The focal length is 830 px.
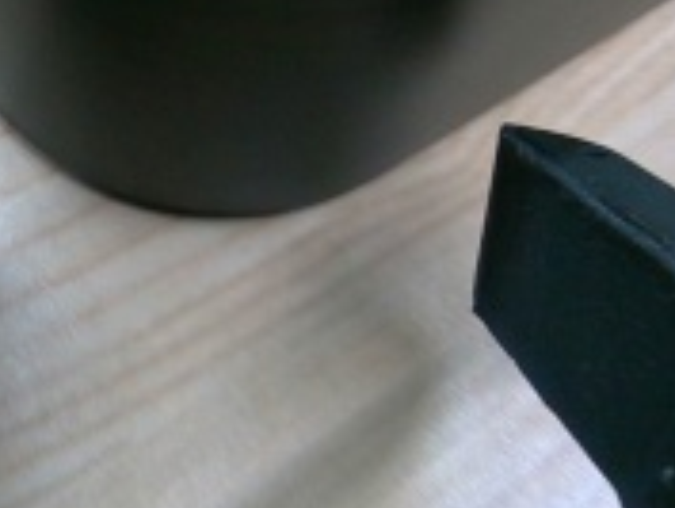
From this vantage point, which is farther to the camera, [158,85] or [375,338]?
[375,338]

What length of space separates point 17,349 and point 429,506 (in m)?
0.055

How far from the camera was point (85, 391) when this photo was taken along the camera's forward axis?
0.101 metres

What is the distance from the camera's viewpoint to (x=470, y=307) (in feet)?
0.398

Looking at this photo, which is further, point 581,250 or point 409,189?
point 409,189

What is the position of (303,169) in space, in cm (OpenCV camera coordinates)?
(-0.5, -1.1, 10.5)

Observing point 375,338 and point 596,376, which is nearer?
point 596,376

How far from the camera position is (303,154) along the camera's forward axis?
101 millimetres

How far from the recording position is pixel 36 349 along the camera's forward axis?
101 millimetres

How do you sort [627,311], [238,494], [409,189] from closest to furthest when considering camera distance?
1. [627,311]
2. [238,494]
3. [409,189]

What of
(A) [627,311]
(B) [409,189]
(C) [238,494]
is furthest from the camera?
(B) [409,189]

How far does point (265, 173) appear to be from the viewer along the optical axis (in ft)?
0.338

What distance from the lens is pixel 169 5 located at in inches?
2.83

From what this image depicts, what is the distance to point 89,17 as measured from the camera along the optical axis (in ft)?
0.250

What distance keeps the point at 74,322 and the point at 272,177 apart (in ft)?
0.104

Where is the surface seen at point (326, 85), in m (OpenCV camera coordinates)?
(-0.001, -0.017, 0.086)

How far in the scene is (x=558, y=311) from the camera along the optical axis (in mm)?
90

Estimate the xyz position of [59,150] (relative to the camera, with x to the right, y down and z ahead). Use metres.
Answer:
(-0.037, -0.014, 0.106)

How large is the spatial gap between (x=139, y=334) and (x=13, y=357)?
0.054 feet

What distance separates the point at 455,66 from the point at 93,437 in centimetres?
6.1

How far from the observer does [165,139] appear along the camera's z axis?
9.4 cm

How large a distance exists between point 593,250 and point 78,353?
0.060 m

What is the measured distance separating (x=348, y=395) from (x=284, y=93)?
0.043 m
